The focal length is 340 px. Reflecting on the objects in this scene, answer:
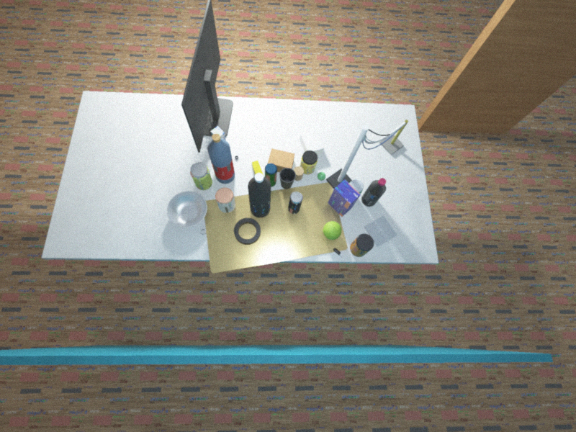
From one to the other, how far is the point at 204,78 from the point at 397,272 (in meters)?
1.533

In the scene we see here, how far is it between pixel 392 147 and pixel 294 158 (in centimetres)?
48.8

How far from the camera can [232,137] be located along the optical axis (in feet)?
5.243

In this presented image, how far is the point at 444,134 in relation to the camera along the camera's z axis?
2442 mm

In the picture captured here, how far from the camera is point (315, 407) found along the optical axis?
5.892ft

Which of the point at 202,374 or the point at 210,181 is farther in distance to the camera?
the point at 202,374

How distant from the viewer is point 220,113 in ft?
5.336

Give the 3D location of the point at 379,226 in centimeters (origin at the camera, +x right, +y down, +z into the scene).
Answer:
(40.2, 4.6, 148.8)

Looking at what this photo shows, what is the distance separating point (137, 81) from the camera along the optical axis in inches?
95.37

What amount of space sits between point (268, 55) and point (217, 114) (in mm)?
1264

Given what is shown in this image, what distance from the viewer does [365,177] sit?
1571 millimetres

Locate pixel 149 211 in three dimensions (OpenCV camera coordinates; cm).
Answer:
(-59.5, -2.0, 144.8)

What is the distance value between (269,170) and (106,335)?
4.343 ft

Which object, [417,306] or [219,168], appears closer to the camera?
[219,168]

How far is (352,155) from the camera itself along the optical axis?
130.8 centimetres

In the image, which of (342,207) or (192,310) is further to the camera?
(192,310)

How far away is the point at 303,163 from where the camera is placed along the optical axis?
1.477 metres
